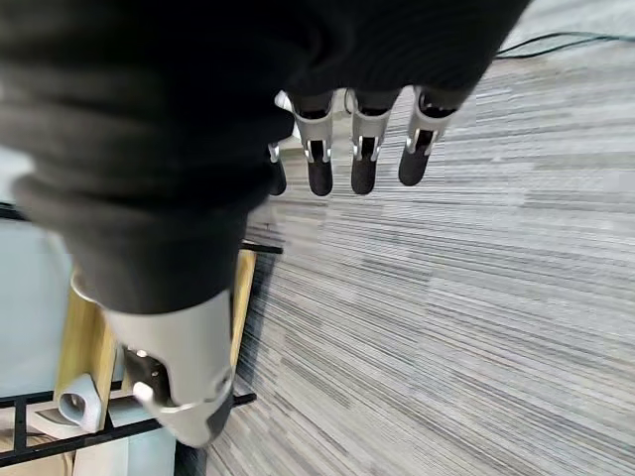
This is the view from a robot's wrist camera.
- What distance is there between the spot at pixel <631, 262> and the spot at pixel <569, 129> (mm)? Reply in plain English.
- The distance is about 228 millimetres.
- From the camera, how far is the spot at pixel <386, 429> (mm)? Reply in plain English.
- Maybe 687 millimetres.
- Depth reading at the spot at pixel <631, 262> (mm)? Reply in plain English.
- That's 440 millimetres.
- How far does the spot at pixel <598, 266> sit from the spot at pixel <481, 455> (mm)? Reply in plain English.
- Looks like 372 millimetres.
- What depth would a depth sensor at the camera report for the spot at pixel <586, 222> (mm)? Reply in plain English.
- Its depth is about 482 millimetres.
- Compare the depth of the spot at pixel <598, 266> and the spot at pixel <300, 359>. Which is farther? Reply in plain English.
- The spot at pixel <300, 359> is farther.
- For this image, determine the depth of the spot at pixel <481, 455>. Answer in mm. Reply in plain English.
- Somewhere near 549 millimetres.
